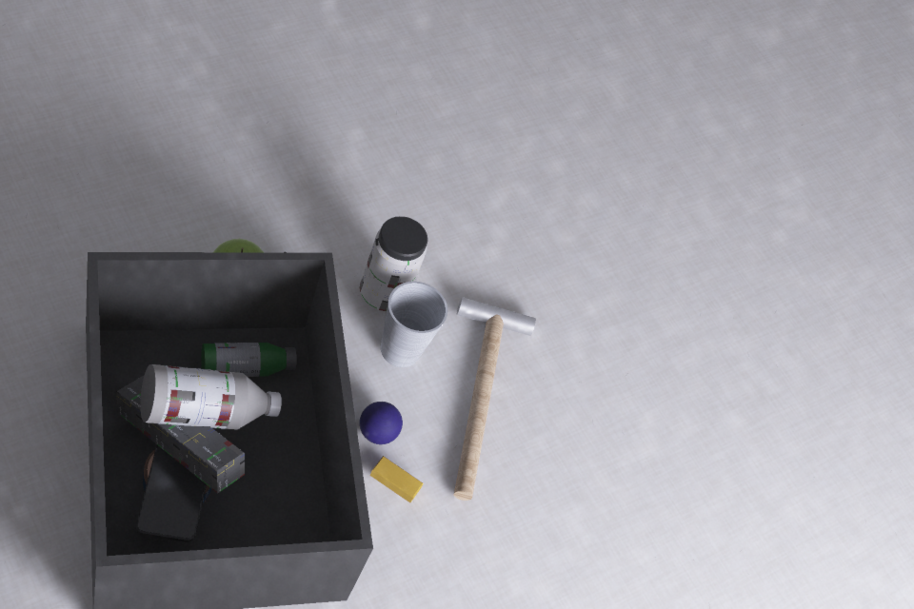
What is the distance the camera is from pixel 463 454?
5.716 ft

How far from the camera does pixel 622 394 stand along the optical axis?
1.88 metres

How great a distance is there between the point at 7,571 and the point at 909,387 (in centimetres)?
132.0

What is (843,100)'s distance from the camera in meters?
2.33

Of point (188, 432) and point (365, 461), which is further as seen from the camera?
point (365, 461)

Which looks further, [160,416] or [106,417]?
[106,417]

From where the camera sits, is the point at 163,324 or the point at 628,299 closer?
the point at 163,324

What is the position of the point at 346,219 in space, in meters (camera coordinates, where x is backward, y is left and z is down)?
(-1.924, 0.162, -0.124)

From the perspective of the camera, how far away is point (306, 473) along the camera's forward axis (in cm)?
169.0

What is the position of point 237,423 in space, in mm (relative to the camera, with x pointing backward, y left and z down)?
(-1594, 265, 144)

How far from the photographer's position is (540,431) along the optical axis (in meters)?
1.81

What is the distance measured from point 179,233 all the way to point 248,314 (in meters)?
0.18

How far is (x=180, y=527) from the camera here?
5.077 ft

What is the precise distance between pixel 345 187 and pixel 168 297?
1.229ft

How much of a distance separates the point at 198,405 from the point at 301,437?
19.3cm

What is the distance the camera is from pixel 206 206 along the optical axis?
6.153 ft

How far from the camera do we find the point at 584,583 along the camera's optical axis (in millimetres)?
1706
